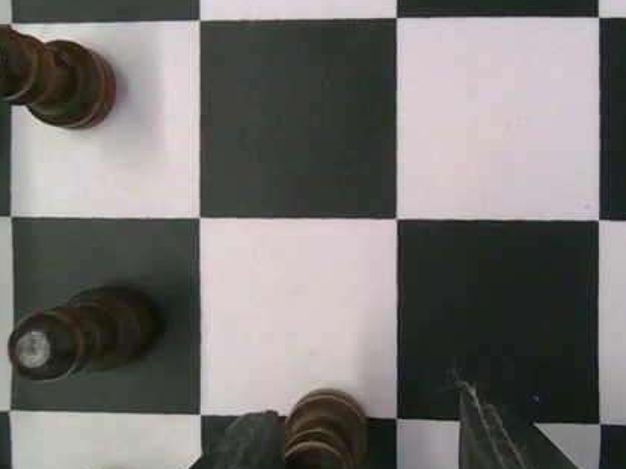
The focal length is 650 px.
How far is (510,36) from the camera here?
4.54 inches

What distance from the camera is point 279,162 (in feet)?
0.401

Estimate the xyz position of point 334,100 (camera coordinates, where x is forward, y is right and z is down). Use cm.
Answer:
(12.0, 0.4, -2.5)

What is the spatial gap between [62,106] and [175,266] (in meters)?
0.035

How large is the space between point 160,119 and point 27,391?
0.190 ft

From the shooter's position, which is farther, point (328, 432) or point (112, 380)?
point (112, 380)

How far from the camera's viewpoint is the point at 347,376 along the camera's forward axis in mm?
121

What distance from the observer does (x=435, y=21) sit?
0.384ft

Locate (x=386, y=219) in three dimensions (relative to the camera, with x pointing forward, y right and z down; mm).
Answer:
(120, 14, -3)

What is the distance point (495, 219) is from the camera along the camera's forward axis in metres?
0.117

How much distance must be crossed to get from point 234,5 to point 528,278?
7.5 centimetres

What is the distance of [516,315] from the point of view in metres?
0.117

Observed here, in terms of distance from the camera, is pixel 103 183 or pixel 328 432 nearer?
pixel 328 432

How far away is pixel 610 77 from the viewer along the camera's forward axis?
0.371 feet

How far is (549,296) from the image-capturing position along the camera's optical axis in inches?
4.55

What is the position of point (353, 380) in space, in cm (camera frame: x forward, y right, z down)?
(12.1, 0.8, 2.7)

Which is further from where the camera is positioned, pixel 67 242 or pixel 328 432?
pixel 67 242

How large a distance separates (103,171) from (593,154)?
9.2 centimetres

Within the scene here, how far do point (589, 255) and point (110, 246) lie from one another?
90 millimetres

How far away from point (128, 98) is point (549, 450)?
0.314ft

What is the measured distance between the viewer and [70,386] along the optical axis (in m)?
0.129
